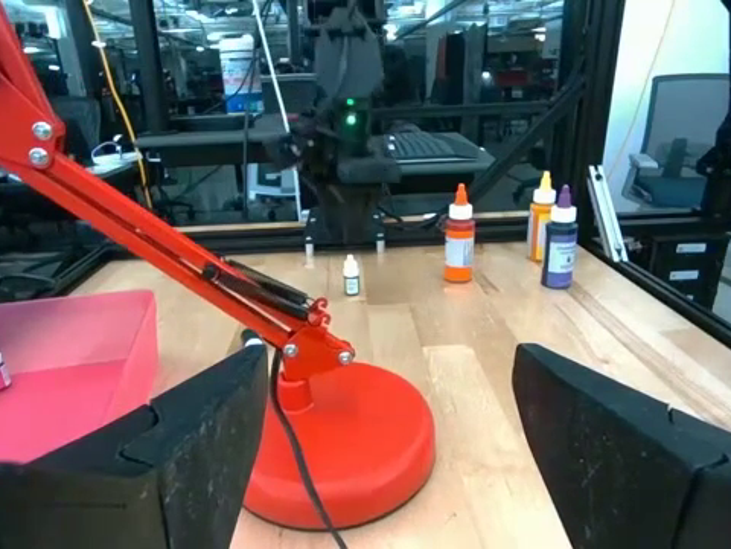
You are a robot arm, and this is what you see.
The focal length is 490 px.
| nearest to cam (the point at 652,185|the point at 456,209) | the point at 456,209 |
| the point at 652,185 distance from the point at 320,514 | 3327 mm |
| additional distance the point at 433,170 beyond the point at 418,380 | 682 mm |
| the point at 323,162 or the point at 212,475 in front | the point at 212,475 |
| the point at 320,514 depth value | 272 mm |
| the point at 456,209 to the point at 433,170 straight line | 521 mm |
